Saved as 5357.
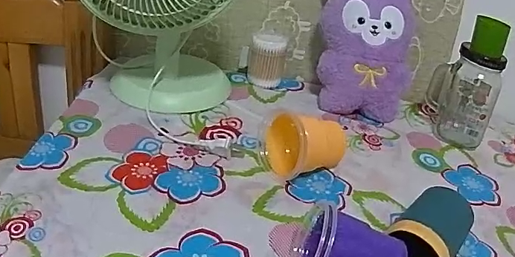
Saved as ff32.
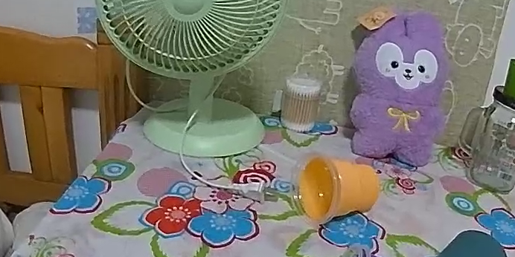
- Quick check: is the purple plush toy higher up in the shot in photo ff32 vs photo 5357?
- no
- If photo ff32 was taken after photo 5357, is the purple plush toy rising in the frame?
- no
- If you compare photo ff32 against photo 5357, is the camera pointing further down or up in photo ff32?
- up
